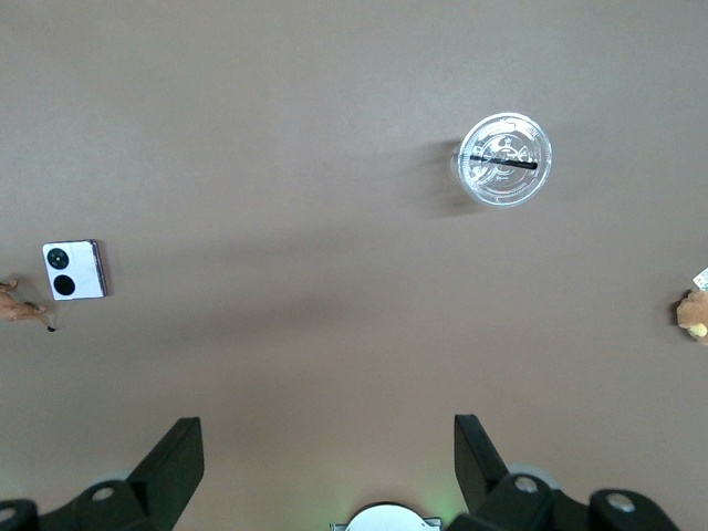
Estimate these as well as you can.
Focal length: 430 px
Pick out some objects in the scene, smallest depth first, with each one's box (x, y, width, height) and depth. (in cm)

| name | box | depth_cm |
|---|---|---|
| clear plastic cup | [452, 113, 100, 95] | 45.2 |
| brown animal figurine | [0, 280, 55, 52] | 60.3 |
| white folding smartphone | [43, 240, 64, 60] | 61.5 |

